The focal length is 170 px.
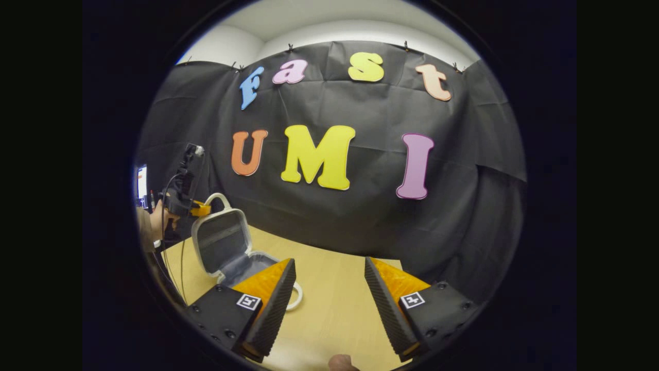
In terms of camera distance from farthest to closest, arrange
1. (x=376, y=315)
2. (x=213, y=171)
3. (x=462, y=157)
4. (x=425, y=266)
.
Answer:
1. (x=213, y=171)
2. (x=425, y=266)
3. (x=462, y=157)
4. (x=376, y=315)

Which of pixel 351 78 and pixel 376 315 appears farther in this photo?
pixel 351 78

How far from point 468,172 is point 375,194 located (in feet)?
1.677

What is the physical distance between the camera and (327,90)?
0.668m

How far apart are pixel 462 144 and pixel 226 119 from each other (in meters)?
1.424

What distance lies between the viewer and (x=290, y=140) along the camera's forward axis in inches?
30.53

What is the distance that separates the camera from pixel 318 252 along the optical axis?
0.846 meters

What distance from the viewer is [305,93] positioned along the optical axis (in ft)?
2.289

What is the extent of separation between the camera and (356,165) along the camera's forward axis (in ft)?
2.334

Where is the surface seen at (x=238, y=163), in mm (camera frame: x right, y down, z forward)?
(-542, -266, 919)

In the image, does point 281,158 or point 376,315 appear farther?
point 281,158

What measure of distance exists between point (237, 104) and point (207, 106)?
1.017ft

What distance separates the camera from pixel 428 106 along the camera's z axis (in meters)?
0.560

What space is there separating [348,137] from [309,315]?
804 millimetres

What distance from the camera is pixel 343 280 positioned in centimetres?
63.6

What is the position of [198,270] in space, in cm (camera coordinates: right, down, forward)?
(-54.1, 33.6, 49.7)

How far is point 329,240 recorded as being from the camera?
854 mm

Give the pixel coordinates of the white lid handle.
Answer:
[219, 198]
